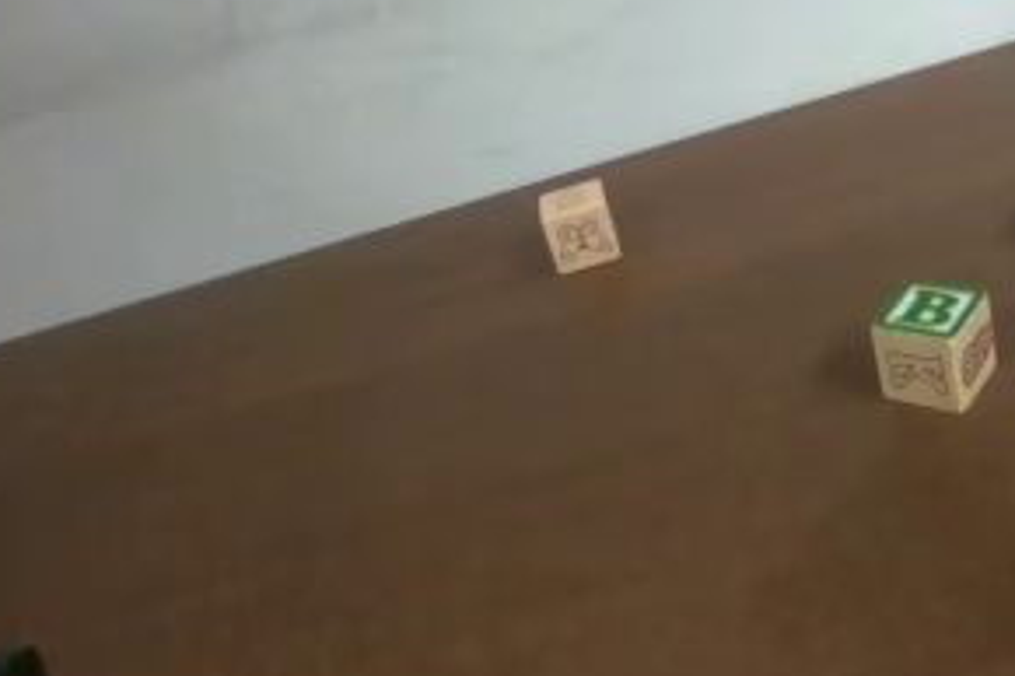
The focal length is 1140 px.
1. How far is the butterfly block at [929, 330] from where the picture was taken?
[1] 370 mm
[2] 589 mm
1
2. Teleop here, how wide is the butterfly block at [929, 330] so I can set the jaws?
[1] 69 mm
[2] 41 mm
2
